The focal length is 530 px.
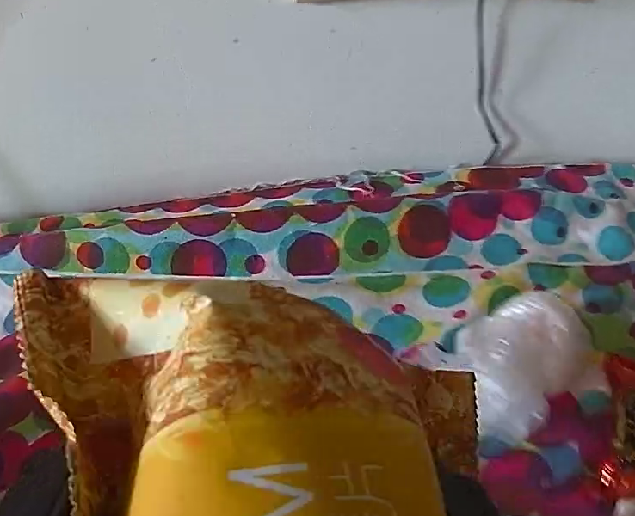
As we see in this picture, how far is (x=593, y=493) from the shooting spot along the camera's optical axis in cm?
16.8

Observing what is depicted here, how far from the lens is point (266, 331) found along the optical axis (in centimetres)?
8.8

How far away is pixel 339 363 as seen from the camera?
88 mm

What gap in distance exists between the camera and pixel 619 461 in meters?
0.162

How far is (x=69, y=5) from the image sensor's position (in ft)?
0.826

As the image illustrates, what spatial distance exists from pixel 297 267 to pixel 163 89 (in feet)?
0.434

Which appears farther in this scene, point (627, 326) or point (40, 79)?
point (40, 79)

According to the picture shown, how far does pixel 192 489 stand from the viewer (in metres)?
0.065

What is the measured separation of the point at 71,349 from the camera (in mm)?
94

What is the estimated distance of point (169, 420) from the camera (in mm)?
76

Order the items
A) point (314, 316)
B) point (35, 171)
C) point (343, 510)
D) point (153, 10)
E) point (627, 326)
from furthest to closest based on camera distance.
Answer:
point (35, 171), point (153, 10), point (627, 326), point (314, 316), point (343, 510)

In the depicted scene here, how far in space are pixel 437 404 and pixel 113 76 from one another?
26.2 centimetres

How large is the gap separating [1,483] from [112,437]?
0.157 metres

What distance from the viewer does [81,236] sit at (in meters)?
0.268

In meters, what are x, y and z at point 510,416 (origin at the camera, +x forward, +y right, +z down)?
(0.178, 0.072, 0.056)

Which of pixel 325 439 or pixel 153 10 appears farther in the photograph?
pixel 153 10

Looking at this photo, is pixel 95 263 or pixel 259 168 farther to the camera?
pixel 259 168

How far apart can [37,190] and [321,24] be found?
22.0 centimetres

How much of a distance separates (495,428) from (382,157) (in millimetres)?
196

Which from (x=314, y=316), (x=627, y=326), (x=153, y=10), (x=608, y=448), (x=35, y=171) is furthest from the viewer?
(x=35, y=171)

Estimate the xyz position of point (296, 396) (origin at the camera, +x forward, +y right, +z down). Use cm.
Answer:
(7.8, -0.3, 2.1)

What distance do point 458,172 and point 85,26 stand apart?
24.4 cm

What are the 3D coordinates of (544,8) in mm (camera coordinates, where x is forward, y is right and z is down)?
(266, 137, -146)
